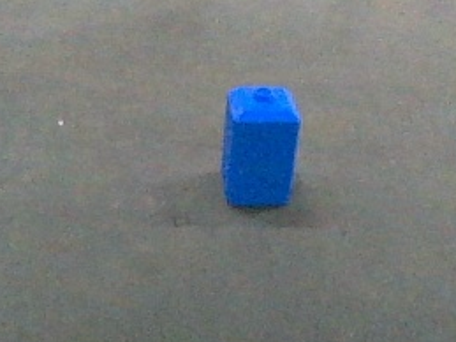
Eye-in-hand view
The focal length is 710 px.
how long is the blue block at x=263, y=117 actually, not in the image Approximately 8.6 cm
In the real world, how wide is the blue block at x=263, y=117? Approximately 5.0 cm
